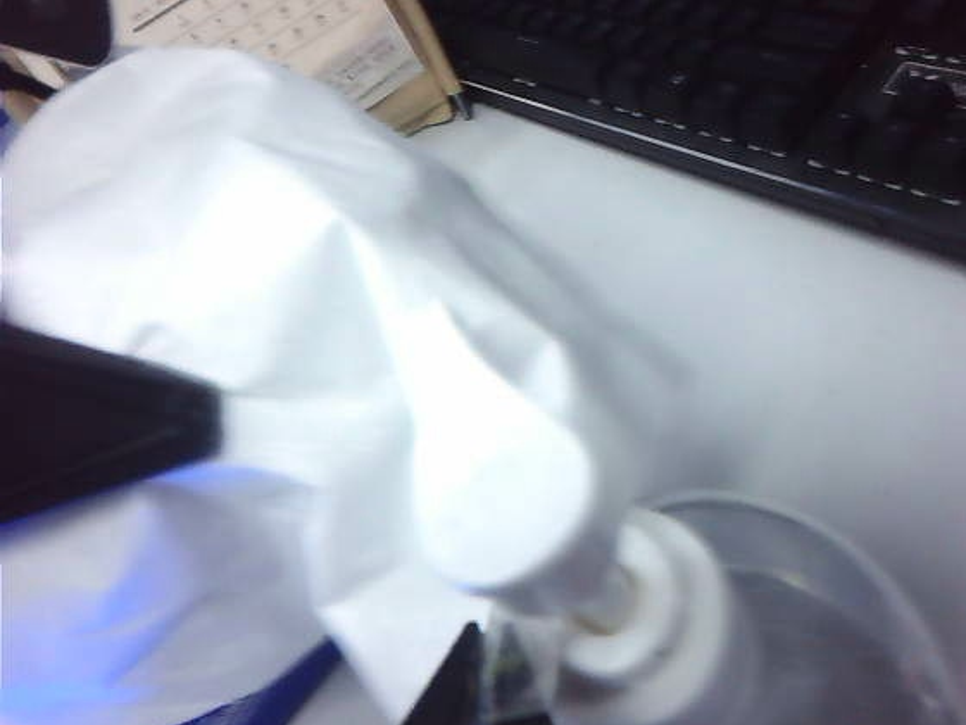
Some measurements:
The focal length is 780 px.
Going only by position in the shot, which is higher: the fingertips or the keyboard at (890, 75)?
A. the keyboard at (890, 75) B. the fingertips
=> A
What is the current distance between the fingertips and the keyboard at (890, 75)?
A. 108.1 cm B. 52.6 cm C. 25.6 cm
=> C
